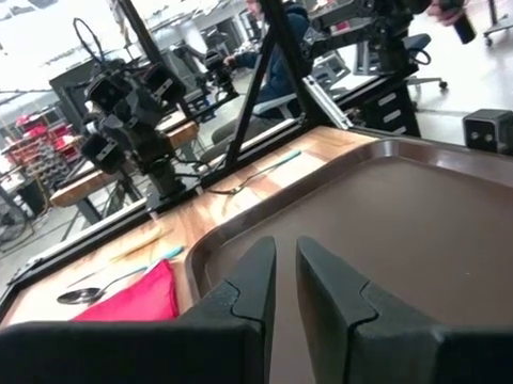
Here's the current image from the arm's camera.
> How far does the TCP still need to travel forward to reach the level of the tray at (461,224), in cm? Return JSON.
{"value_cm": 20.3}
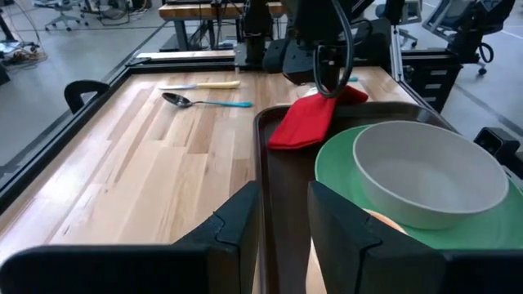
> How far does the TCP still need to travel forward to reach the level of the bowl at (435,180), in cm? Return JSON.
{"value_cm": 24.4}
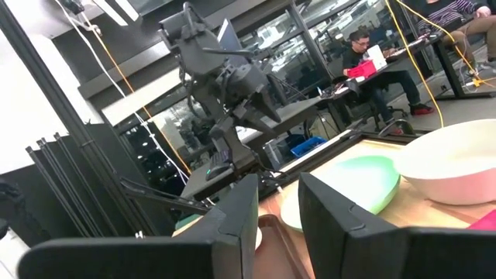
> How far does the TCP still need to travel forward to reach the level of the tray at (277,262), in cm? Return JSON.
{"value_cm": 25.4}
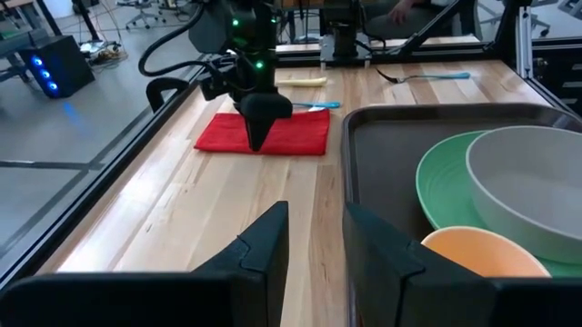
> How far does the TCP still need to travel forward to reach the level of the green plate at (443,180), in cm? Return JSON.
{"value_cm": 25.1}
